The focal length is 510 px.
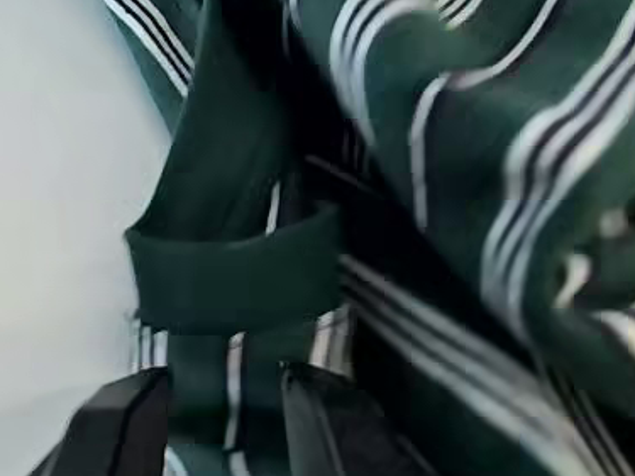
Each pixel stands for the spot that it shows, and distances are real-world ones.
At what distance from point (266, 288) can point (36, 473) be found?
0.207ft

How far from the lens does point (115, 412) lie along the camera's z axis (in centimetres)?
6.8

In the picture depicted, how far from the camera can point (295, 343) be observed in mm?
111

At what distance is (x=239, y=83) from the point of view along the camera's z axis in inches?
5.22

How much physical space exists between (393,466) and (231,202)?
7.8 cm

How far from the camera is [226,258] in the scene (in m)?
0.12

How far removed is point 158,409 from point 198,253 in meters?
0.04

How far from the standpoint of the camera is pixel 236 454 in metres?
0.10

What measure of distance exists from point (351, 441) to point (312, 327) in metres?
0.05

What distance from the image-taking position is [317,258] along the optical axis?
11.5 centimetres

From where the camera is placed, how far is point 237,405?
104mm

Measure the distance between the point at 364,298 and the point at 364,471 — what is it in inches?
2.14

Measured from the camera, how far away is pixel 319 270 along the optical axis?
0.12 m

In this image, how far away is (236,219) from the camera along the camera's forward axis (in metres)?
0.12

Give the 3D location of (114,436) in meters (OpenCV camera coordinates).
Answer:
(-0.027, 0.027, 0.064)

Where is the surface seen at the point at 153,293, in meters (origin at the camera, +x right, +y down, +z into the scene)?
(-0.037, 0.012, 0.113)

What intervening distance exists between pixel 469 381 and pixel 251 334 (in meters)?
0.04

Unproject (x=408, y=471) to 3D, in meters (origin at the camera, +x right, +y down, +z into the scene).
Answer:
(0.012, 0.029, 0.063)
